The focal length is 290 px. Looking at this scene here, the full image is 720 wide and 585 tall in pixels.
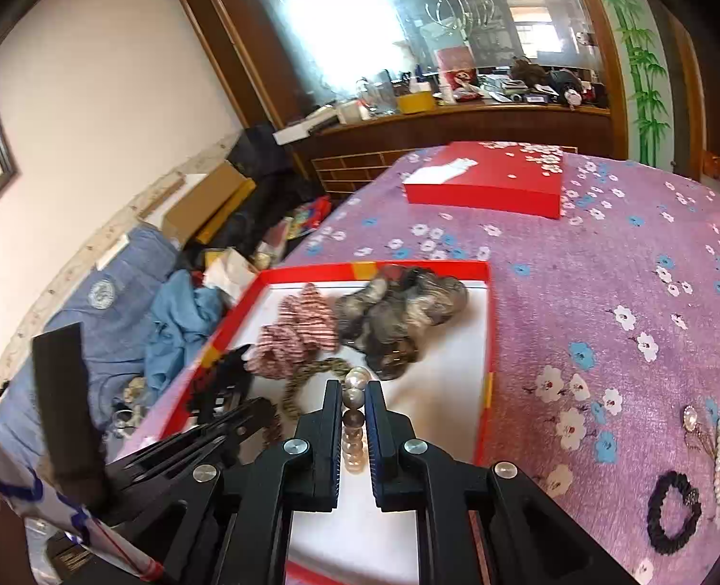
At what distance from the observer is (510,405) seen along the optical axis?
0.571 ft

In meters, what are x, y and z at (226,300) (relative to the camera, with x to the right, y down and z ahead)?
(-0.413, 0.022, 0.845)

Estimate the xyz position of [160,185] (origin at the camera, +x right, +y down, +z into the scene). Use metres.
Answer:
(-0.998, -0.566, 1.164)

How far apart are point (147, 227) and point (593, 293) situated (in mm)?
1429

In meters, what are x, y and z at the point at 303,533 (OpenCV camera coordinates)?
(-0.036, 0.159, 0.143)

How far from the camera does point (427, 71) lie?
696 mm

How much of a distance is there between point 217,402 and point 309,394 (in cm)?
8.6

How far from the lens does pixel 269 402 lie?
0.196 meters

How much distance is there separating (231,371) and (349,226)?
28.5 centimetres

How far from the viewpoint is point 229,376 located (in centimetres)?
23.9

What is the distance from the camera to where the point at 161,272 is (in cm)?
102.9

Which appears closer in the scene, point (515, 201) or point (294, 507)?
point (294, 507)

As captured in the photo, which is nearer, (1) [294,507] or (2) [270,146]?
(1) [294,507]

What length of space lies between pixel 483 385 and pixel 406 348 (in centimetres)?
6.3

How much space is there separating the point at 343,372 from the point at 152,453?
0.160 m

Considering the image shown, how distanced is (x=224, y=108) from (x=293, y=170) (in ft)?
2.239

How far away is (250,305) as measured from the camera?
0.337m

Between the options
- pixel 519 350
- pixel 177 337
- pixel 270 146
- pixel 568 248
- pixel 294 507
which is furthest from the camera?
pixel 270 146

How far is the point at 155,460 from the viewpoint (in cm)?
12.5

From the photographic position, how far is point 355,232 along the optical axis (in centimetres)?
42.7

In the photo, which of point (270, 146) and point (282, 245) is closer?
point (282, 245)

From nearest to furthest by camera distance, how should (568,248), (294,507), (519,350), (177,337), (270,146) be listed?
(294,507) < (519,350) < (568,248) < (177,337) < (270,146)

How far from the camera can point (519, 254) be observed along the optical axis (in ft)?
0.930
